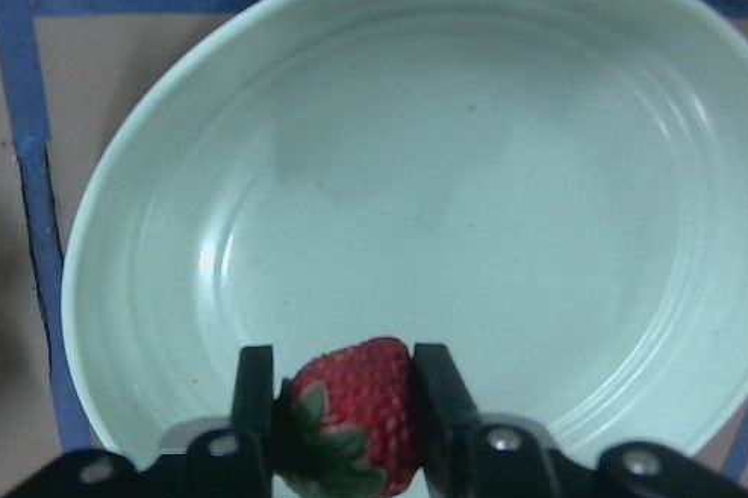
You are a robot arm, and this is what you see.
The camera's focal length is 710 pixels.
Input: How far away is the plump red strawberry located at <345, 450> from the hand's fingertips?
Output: 2.9 cm
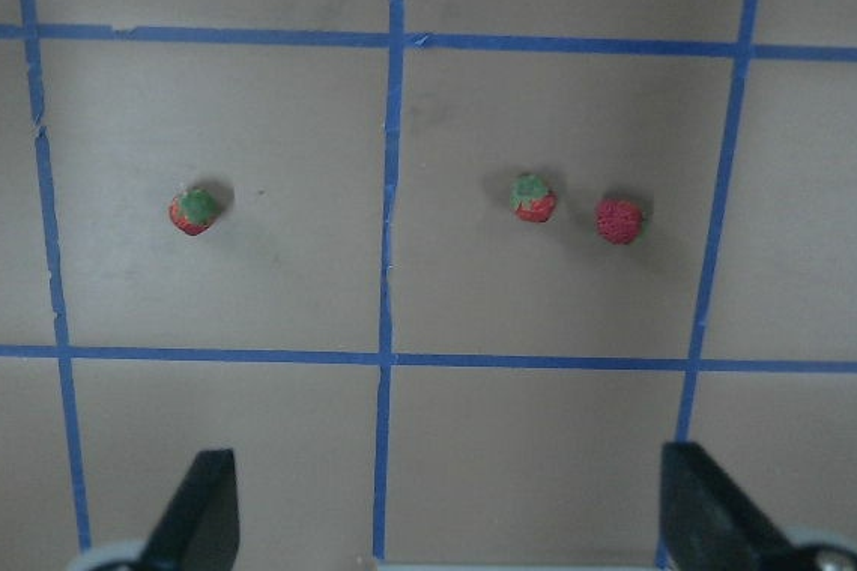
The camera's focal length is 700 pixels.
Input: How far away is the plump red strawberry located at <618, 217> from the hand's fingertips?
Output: 35.6 cm
